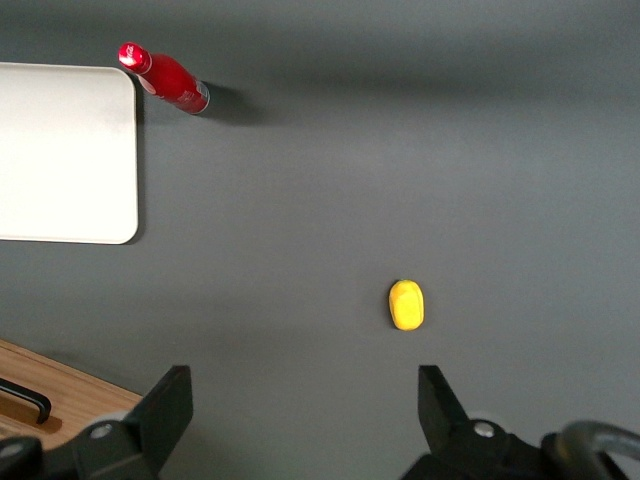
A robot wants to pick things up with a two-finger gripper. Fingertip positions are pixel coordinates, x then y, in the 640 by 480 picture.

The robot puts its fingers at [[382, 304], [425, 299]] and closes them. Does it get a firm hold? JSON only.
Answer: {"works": true}

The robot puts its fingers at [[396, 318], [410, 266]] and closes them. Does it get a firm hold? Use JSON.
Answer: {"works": false, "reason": "finger_hits_object"}

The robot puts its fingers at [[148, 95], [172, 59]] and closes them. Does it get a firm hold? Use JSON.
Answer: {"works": false, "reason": "slips"}

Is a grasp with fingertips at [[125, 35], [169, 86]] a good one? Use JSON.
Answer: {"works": true}

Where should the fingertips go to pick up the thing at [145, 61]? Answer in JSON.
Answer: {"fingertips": [[138, 88], [162, 51]]}

